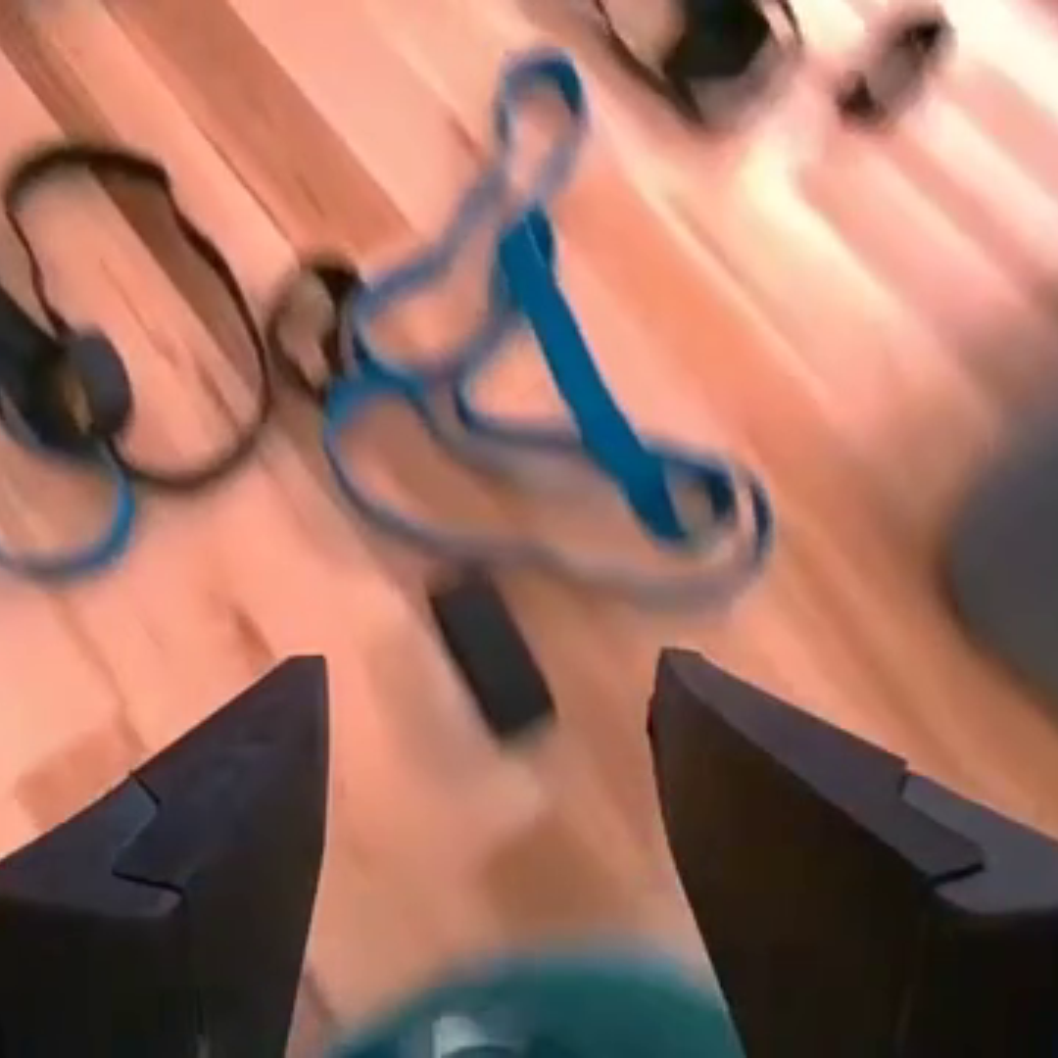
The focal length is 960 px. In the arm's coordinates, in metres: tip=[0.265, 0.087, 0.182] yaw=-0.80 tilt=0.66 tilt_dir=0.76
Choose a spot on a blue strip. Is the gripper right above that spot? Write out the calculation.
Blue strip: pixel (645, 468)
Where the gripper would land: (436, 778)
Error right in the image ≈ 0.069 m
Error up in the image ≈ 0.099 m
Image right, in the arm's axes = (cos(yaw), sin(yaw)) = (cos(-0.80), sin(-0.80)) = (0.697, -0.717)
Image up, in the arm's axes = (-sin(yaw), cos(yaw)) = (0.717, 0.697)
Move = error right × image right + error up × image up = 0.069 × (0.697, -0.717) + 0.099 × (0.717, 0.697) = (0.119, 0.020) m
Target = tip + move = (0.265, 0.087) + (0.119, 0.020) = (0.384, 0.107) m
Distance to move = √(0.119² + 0.020²) = 0.121 m
Lined up (within 0.02 m)? 0.121 ≥ 0.02, so no
